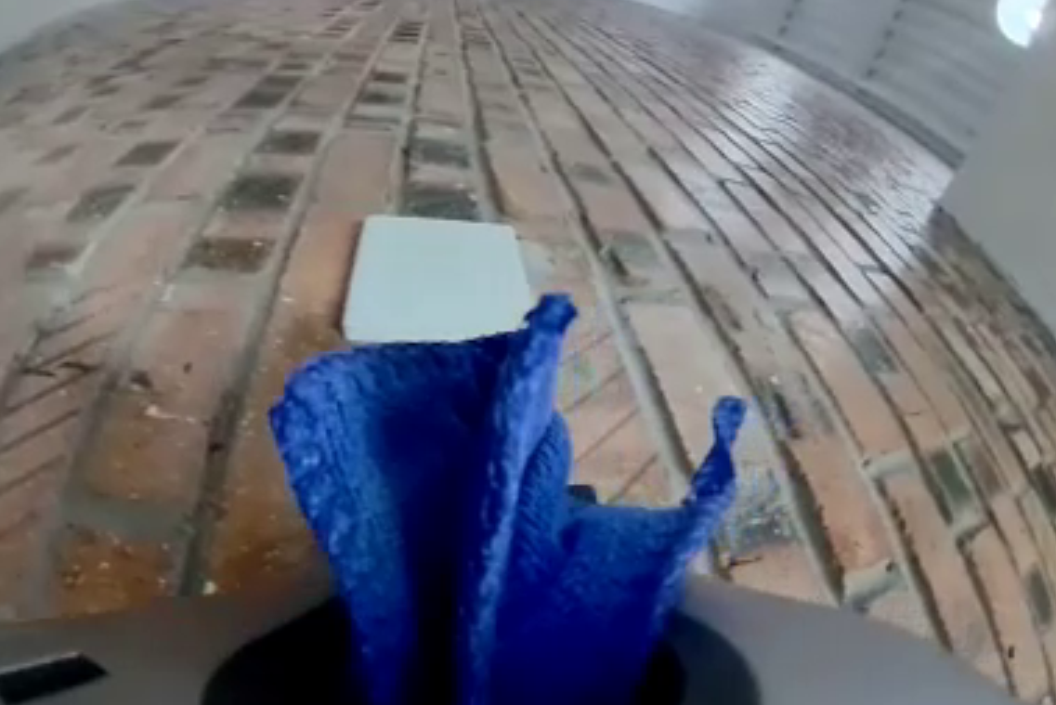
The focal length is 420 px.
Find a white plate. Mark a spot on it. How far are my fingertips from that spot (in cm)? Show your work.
Where the fingertips would meet: at (480, 540), depth ~ 10.7 cm
White plate: at (438, 282), depth ~ 20.4 cm
Forward = object depth - fingertip depth = 20.4 - 10.7 = 9.7 cm
Right of the fingertips ~ -2.7 cm
Down from the fingertips ~ -8.3 cm
Distance = sqrt(forward**2 + right**2 + down**2) = sqrt(9.7**2 + (-2.7)**2 + (-8.3)**2) = 13.0 cm
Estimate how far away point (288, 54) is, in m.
0.467
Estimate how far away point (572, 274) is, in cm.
24.1
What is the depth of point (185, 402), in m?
0.145
